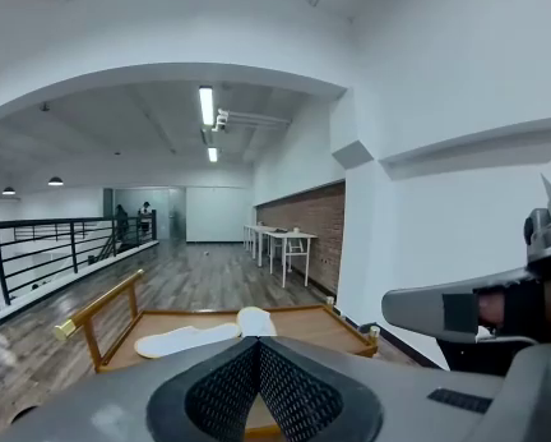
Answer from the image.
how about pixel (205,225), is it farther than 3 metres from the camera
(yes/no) Yes.
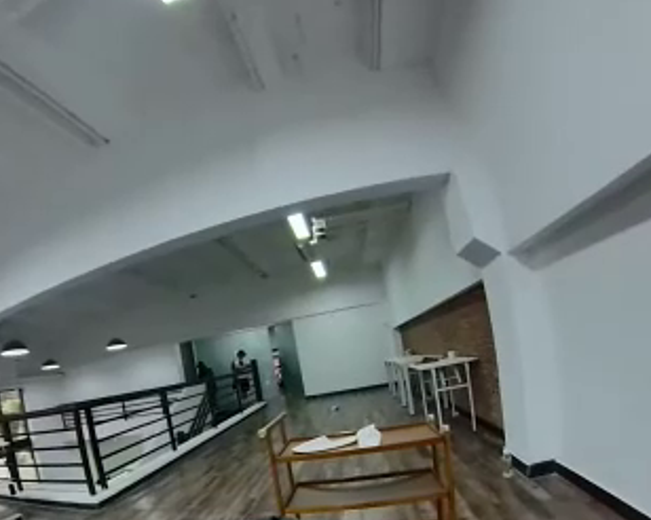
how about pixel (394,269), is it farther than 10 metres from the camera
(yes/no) No.
